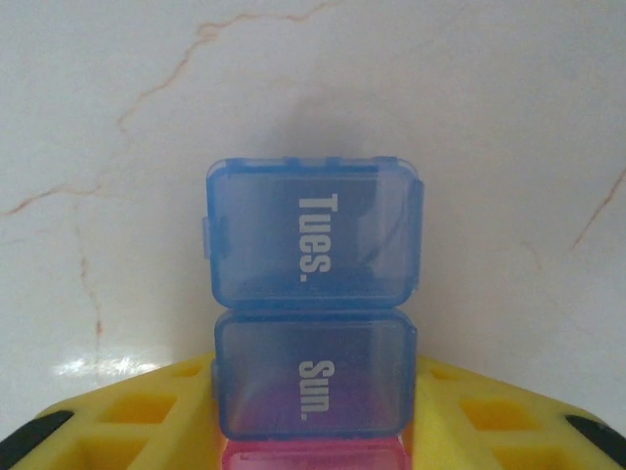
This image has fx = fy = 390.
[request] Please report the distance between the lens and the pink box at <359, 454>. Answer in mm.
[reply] Maybe 81 mm.
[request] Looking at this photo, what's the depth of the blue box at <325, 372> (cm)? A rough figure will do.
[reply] Depth: 8 cm.
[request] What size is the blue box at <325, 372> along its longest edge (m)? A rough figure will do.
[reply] It's 0.04 m long.
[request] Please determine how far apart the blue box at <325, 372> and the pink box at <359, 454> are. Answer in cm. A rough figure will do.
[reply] Somewhere around 2 cm.
